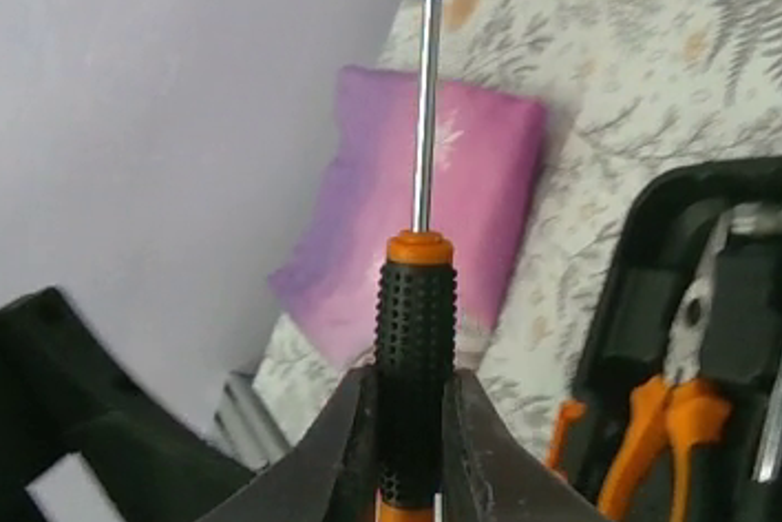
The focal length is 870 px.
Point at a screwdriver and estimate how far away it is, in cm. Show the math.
Pixel: (416, 321)
Edges: (375, 329), (453, 332)
Apparent span = sqrt((453 - 375)^2 + (332 - 329)^2) = 78 px
Real span ≈ 1.3 cm
Distance from the camera = focal length * real span / apparent span = 870 * 1.3 / 78 = 14.5 cm
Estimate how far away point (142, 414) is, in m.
0.26
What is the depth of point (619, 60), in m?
0.47
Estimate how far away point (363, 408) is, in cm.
12.2
